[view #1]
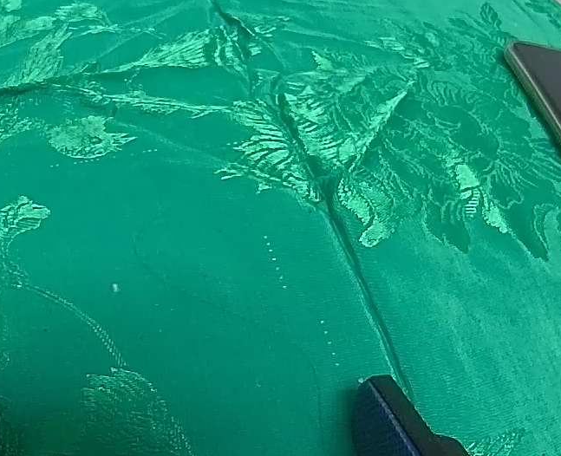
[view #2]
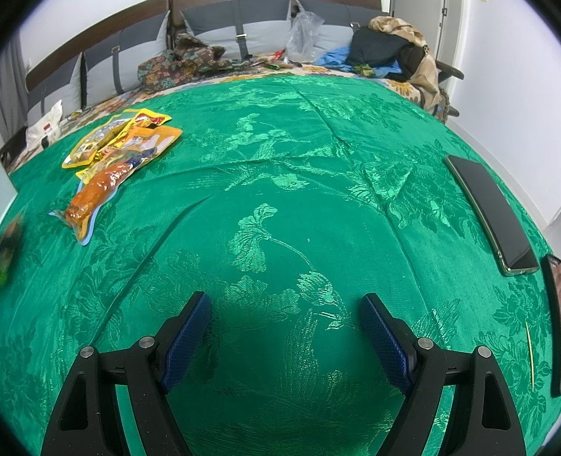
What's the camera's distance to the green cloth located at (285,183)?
Around 0.183 m.

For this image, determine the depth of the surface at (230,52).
Its depth is about 0.869 m.

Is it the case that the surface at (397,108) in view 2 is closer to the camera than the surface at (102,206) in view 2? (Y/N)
N

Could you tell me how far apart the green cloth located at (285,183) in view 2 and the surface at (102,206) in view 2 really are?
roughly 0.180 m

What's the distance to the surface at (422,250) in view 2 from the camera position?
That's 0.138 m.

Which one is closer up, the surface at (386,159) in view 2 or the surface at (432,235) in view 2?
Pretty sure it's the surface at (432,235) in view 2.

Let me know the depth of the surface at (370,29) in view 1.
0.236 m.

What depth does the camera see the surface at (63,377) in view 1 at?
That's 0.114 m.

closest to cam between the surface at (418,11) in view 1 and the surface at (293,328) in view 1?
Going with the surface at (293,328) in view 1.

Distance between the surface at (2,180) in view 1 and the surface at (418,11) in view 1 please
Estimated: 0.219 m.

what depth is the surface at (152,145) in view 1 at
About 0.167 m from the camera.

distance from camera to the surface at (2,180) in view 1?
Its depth is about 0.149 m.

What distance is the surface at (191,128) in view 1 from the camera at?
0.174 m from the camera.

